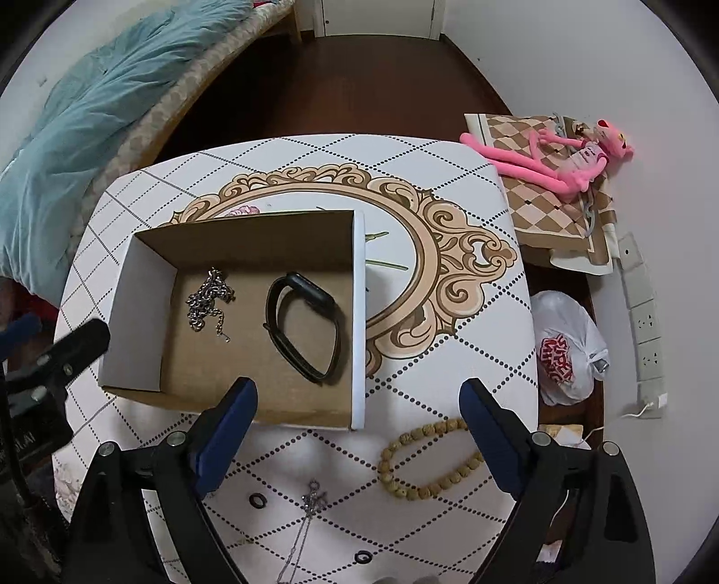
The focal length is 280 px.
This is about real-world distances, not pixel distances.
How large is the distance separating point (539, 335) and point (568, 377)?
0.405 feet

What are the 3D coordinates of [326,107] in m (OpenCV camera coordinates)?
(-0.134, -0.831, 0.942)

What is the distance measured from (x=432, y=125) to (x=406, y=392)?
3.552 ft

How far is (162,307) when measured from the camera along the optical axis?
0.198 m

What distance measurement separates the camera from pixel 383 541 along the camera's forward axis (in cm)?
15.2

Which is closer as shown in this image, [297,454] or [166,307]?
[297,454]

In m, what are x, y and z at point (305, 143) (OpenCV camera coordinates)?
(-0.059, -0.182, 0.268)

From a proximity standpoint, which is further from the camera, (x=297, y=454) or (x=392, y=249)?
(x=392, y=249)

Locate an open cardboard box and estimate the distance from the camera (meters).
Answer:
(358, 315), 0.133 meters

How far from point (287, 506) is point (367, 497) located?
2.41 inches

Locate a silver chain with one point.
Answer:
[207, 299]

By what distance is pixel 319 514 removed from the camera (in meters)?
0.161

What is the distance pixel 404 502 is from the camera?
16.3cm

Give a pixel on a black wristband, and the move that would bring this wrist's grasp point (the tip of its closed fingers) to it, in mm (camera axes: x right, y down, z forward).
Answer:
[306, 328], offset (-39, -20, 73)

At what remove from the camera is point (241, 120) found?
935 millimetres

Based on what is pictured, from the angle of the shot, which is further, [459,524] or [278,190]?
[278,190]

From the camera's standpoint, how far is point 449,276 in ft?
0.711

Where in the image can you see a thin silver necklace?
[310, 499]

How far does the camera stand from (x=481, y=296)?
210 mm

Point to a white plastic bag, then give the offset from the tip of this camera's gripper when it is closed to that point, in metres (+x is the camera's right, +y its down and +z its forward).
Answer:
(566, 346), offset (0.438, 0.050, 0.328)

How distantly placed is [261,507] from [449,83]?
5.441ft

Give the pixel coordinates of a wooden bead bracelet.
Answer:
(427, 463)

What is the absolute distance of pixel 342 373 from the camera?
191mm
